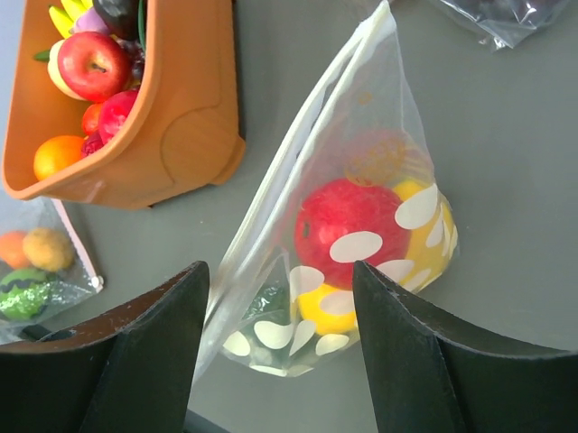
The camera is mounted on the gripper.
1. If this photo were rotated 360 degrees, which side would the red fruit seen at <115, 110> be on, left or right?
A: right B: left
B
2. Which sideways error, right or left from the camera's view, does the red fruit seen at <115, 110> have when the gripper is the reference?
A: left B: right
A
